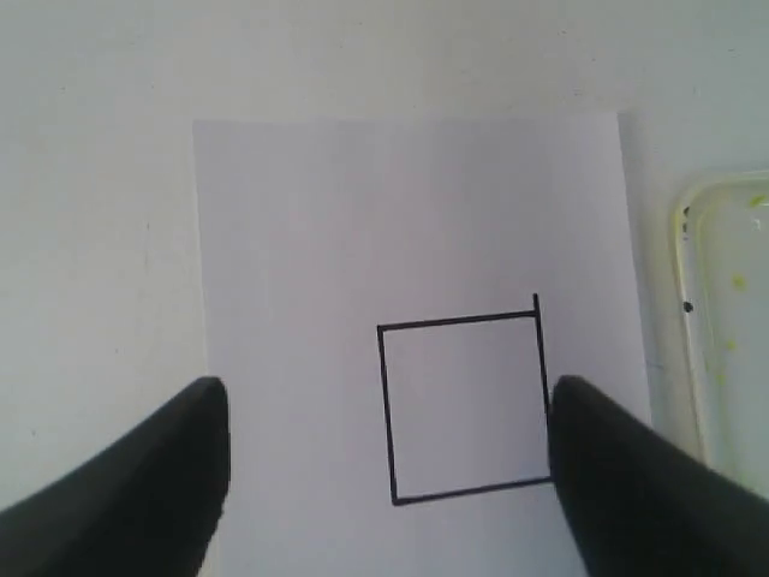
Q1. If you want to line up with the drawn square at x=463, y=379, is it a left or a right move?
A1. right

Q2. How distant is the translucent tray at x=722, y=215 from the gripper fingertips? Give it in inches.
A2. 11.3

